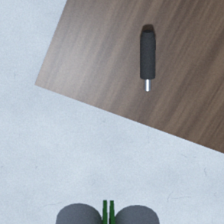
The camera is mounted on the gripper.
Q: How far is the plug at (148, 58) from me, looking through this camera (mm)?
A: 296 mm
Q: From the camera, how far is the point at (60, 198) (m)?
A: 0.364 m
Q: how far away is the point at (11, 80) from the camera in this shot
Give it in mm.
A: 311 mm
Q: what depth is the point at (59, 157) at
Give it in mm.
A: 345 mm
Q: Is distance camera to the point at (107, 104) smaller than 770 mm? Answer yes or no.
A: yes
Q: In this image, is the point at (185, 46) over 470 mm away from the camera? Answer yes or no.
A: no
